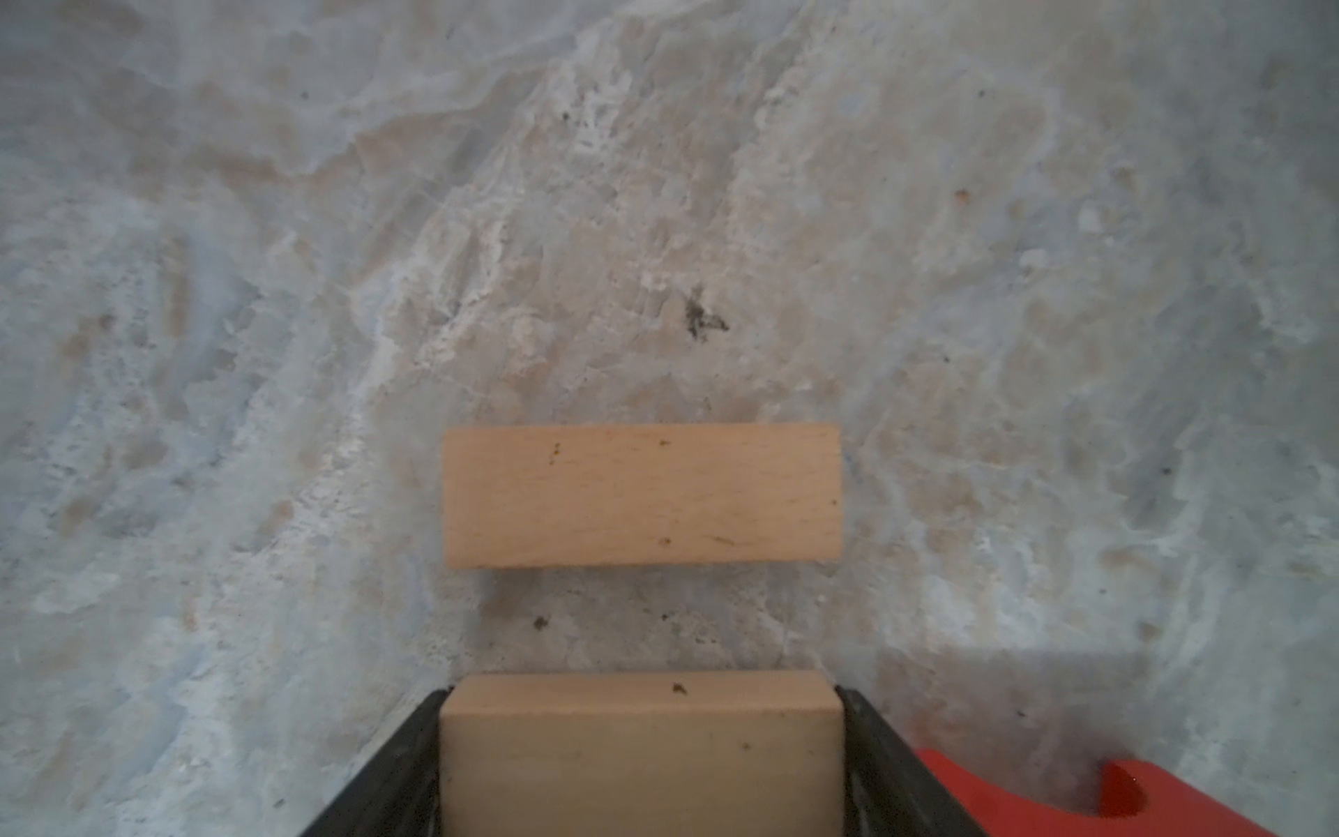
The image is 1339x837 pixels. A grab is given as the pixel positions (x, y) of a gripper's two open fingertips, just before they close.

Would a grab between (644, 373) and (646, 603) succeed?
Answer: Yes

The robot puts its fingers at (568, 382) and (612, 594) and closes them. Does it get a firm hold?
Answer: Yes

